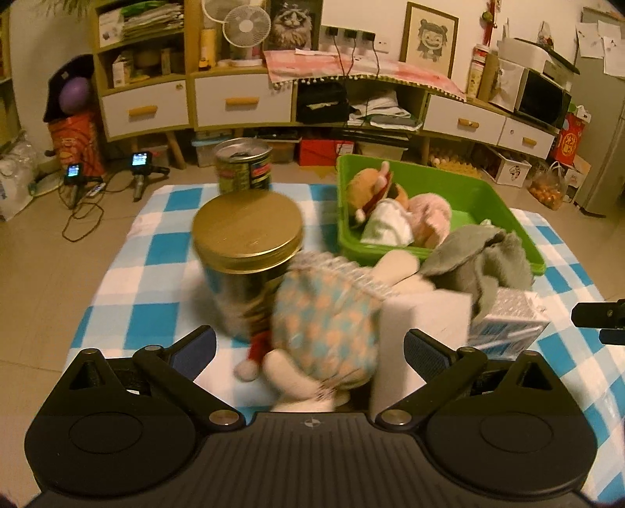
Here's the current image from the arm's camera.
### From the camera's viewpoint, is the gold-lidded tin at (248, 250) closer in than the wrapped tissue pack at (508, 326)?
Yep.

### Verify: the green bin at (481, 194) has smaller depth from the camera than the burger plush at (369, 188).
Nope.

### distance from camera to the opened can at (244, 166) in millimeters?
Roughly 231 mm.

